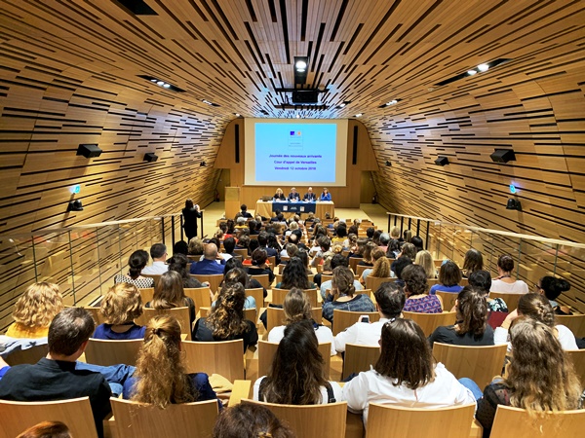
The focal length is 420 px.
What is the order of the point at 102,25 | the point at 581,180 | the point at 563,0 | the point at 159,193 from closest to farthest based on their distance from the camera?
1. the point at 563,0
2. the point at 102,25
3. the point at 581,180
4. the point at 159,193

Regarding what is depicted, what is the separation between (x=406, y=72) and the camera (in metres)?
5.75

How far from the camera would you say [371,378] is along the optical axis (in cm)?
204

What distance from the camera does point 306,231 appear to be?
1116cm

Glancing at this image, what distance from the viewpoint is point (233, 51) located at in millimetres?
4848

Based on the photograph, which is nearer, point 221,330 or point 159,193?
point 221,330

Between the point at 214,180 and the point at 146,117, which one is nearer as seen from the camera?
the point at 146,117

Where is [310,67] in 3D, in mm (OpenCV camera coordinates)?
(261, -2196, 6133)

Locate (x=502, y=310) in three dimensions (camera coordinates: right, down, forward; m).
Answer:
(1.75, 0.76, 3.52)

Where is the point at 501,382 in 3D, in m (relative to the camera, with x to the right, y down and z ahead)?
(0.99, 0.78, 2.01)

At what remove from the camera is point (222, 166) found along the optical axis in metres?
18.3

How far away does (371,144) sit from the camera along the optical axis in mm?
18141

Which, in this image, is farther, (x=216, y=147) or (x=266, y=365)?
(x=216, y=147)

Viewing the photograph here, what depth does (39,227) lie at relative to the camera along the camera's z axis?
6070 millimetres

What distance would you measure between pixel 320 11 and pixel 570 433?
3172mm

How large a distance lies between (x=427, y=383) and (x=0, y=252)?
4398 mm

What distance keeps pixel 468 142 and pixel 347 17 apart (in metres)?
5.79

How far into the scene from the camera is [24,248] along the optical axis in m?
4.55

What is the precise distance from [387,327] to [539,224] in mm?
5603

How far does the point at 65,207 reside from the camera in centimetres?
675

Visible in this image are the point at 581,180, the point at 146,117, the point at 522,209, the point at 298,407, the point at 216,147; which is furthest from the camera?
the point at 216,147

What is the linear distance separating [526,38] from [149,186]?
955cm

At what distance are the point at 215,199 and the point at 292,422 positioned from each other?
19985 mm
